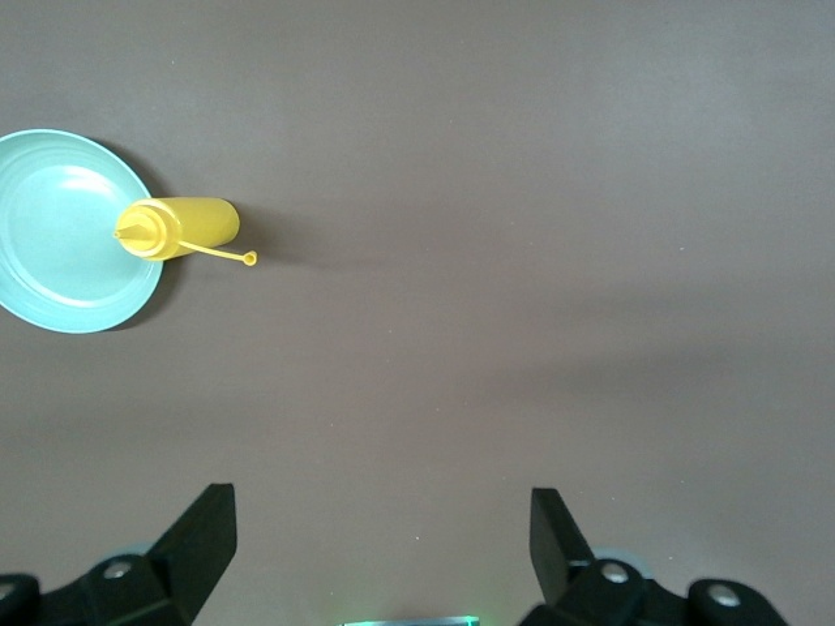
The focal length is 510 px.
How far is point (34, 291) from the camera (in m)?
0.52
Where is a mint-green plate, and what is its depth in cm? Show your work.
Position in the image: (68, 277)
Opposite edges: (81, 137), (81, 331)
Size in the image = 331 - 137 = 194 px
Physical size ≈ 19.3 cm
Distance = focal length · physical size / size in the image = 510 · 19.3 / 194 = 50.7 cm
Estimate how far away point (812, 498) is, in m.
0.61
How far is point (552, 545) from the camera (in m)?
0.12
